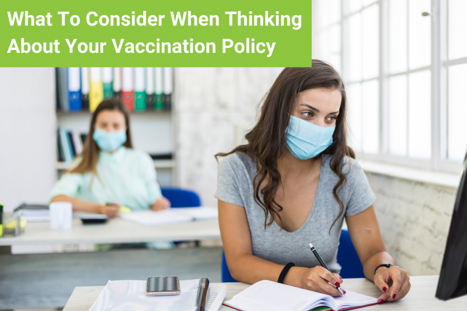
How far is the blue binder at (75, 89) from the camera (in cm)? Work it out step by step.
Edges: (73, 67), (75, 110)
Physical size across the view ≈ 35.0 cm
Apparent size = sqrt((75 - 73)^2 + (110 - 67)^2) = 43 px
Focal length ≈ 400 px
Depth = focal length * physical size / apparent size = 400 * 35.0 / 43 = 325.6 cm
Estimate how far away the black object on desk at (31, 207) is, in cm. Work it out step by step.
Edges: (14, 208), (48, 206)
Physical size across the view ≈ 18.6 cm
Apparent size = sqrt((48 - 14)^2 + (208 - 206)^2) = 34 px
Depth = focal length * physical size / apparent size = 400 * 18.6 / 34 = 218.8 cm
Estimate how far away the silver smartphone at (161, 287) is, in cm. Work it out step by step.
Edges: (146, 286), (179, 285)
Physical size across the view ≈ 8.2 cm
Apparent size = sqrt((179 - 146)^2 + (286 - 285)^2) = 33 px
Depth = focal length * physical size / apparent size = 400 * 8.2 / 33 = 99.4 cm
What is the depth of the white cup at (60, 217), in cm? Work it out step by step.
Edges: (60, 201), (60, 230)
Physical size across the view ≈ 12.7 cm
Apparent size = 230 - 201 = 29 px
Depth = focal length * physical size / apparent size = 400 * 12.7 / 29 = 175.2 cm
